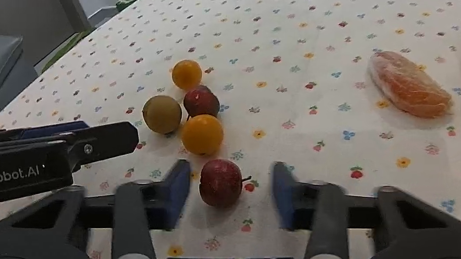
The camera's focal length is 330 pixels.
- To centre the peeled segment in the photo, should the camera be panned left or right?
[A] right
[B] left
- [A] right
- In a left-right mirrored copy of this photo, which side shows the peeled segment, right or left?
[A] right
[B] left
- [B] left
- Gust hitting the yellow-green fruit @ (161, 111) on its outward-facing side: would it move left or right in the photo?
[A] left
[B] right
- [B] right
